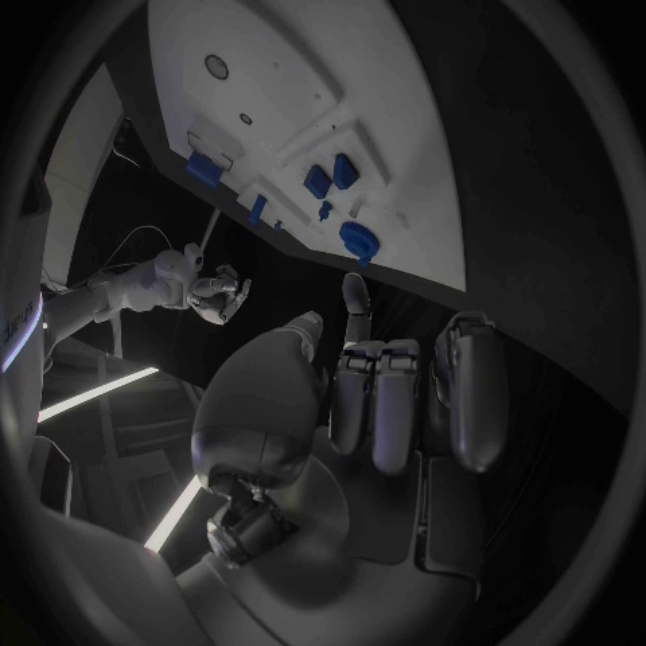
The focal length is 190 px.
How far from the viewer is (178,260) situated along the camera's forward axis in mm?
295

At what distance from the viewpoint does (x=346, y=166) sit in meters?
0.108
